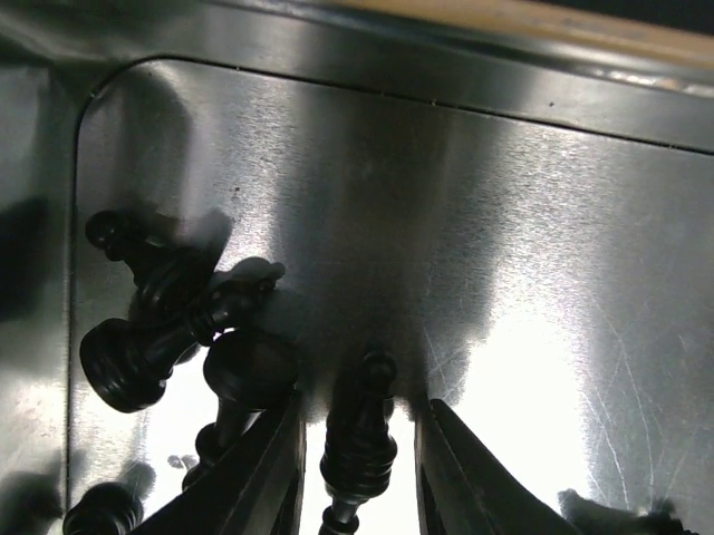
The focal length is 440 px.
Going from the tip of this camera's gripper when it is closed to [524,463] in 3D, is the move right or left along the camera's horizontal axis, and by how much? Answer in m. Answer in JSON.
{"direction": "right", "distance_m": 0.040}

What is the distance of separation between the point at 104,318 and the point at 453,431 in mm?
78

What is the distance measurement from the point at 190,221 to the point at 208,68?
0.031m

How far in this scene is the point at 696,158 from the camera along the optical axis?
0.289ft

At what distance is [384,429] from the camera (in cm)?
9.1

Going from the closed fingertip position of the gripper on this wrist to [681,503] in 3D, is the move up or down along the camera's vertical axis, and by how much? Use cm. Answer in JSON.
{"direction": "down", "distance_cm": 2.4}

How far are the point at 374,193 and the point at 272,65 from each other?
0.031 meters

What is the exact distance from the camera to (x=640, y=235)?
92 millimetres

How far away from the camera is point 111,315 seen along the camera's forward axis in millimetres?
97

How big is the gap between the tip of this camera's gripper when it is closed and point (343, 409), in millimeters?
6

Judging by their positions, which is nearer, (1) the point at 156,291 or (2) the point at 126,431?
(1) the point at 156,291

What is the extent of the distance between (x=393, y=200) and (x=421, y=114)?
18 mm

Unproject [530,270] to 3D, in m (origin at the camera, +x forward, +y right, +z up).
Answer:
(0.095, 0.037, 0.000)

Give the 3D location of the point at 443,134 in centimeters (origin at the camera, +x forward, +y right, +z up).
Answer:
(8.9, 1.7, 2.8)

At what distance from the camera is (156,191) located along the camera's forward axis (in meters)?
0.092

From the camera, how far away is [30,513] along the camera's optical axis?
103 millimetres

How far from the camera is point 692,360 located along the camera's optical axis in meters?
0.098

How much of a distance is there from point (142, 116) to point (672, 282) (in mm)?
117

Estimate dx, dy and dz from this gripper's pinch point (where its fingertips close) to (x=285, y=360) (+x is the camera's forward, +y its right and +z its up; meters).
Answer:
(-0.004, -0.016, 0.014)

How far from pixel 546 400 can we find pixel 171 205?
95 mm

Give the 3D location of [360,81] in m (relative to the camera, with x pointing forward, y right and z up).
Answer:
(0.082, 0.000, 0.035)

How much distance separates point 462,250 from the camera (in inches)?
3.72

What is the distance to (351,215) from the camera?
93 mm
